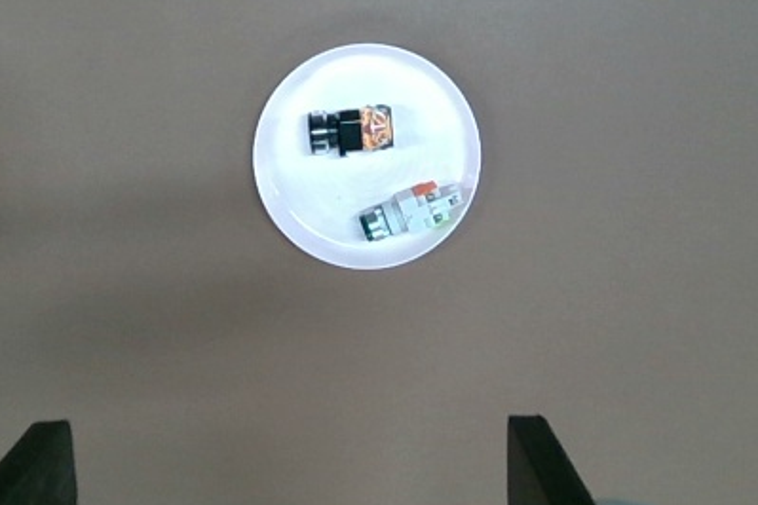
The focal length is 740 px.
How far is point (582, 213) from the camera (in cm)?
61.9
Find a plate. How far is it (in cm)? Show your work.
Location: (316, 194)
Edge pixels: (253, 156), (479, 156)
Apparent size = 479 - 253 = 226 px
Actual size: about 18.5 cm
Distance = focal length * actual size / apparent size = 740 * 18.5 / 226 = 60.6 cm
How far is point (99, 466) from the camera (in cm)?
65.3
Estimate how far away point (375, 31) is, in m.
0.601
